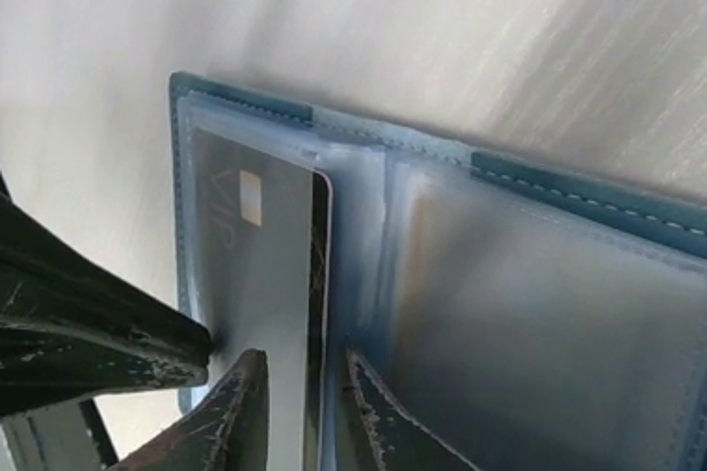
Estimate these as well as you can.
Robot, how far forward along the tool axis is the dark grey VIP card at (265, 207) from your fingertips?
3.0 cm
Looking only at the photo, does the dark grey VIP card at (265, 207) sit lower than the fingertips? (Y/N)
N
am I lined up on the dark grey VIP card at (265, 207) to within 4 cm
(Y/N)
Y
